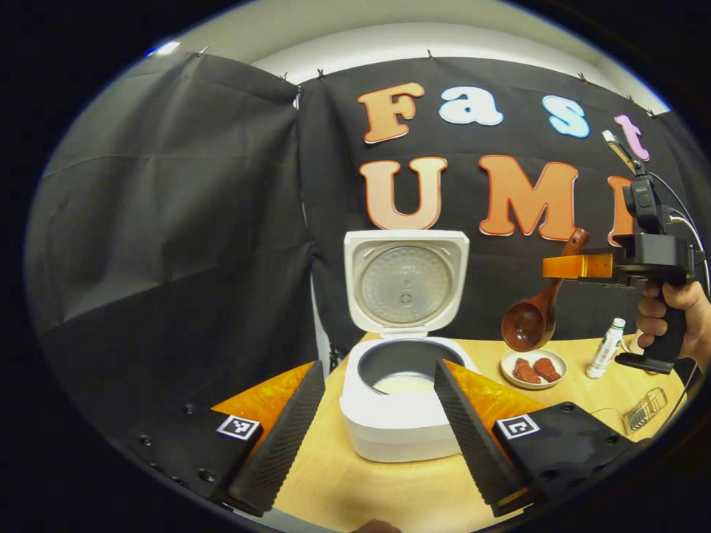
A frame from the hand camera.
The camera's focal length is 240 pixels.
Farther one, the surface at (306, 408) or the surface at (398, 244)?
the surface at (398, 244)
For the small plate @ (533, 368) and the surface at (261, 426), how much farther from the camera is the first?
38.8 centimetres
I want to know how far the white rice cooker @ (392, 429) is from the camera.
21.7 centimetres
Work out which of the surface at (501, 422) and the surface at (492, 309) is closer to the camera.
the surface at (501, 422)
